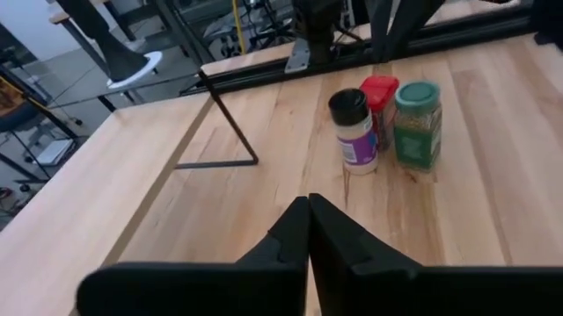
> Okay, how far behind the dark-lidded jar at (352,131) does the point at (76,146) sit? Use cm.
Measured from the camera, the point at (76,146) sits behind the dark-lidded jar at (352,131) by 238.0 centimeters.
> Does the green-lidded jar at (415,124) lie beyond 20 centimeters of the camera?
yes
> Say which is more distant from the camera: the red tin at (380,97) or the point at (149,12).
Depth comparison of the red tin at (380,97) and the point at (149,12): the farther is the point at (149,12).
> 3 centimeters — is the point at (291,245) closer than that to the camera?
no
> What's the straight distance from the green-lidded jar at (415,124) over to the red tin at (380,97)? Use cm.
The estimated distance from the red tin at (380,97) to the green-lidded jar at (415,124) is 6.5 centimeters.
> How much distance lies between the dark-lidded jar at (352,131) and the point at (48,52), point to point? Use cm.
The 3D distance between the dark-lidded jar at (352,131) and the point at (48,52) comes to 528.5 centimeters.
